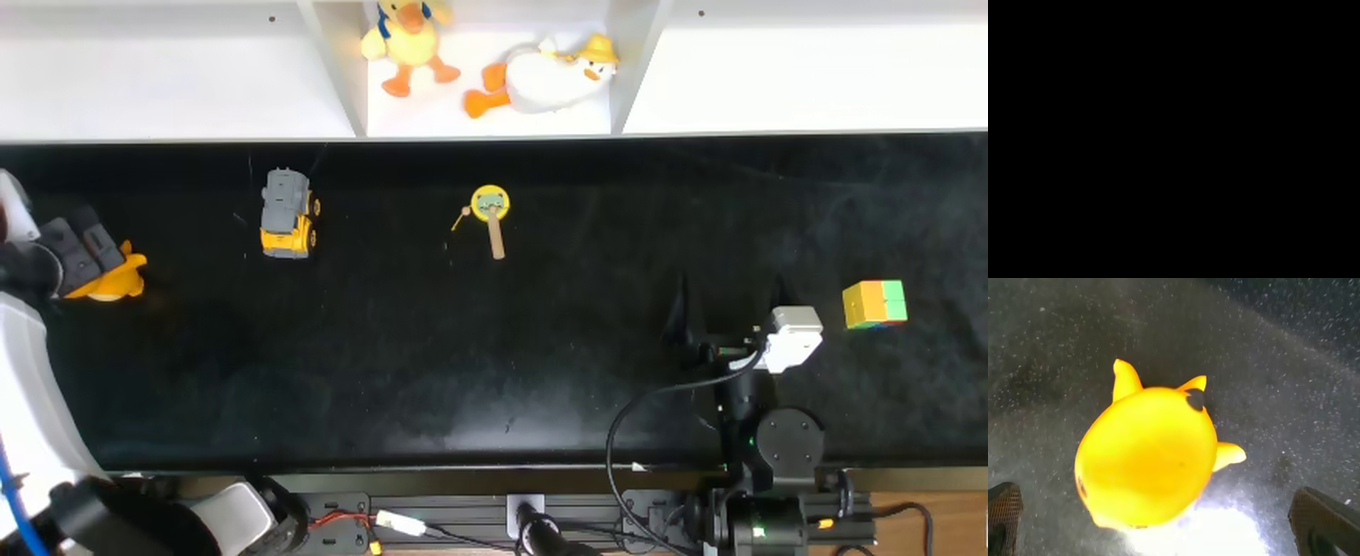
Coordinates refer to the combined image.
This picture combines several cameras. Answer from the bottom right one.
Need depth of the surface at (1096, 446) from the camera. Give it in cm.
10.9 cm
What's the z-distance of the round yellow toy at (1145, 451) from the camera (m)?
0.105 m
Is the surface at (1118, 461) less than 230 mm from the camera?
Yes
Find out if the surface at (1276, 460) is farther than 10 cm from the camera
Yes
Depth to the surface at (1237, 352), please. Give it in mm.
240 mm
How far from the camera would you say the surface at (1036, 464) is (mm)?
239 mm
